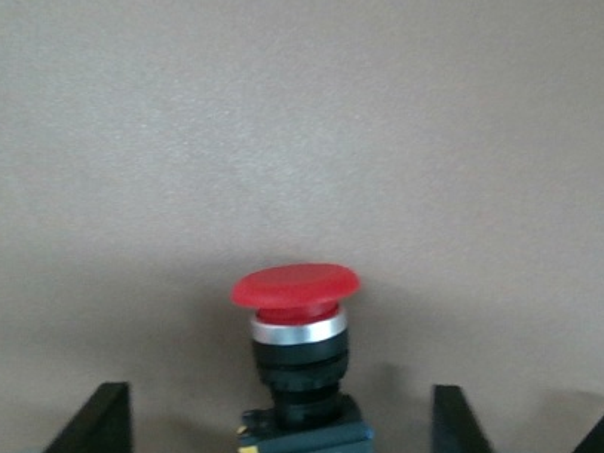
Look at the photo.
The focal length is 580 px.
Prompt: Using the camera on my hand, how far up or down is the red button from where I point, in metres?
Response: 0.034 m up

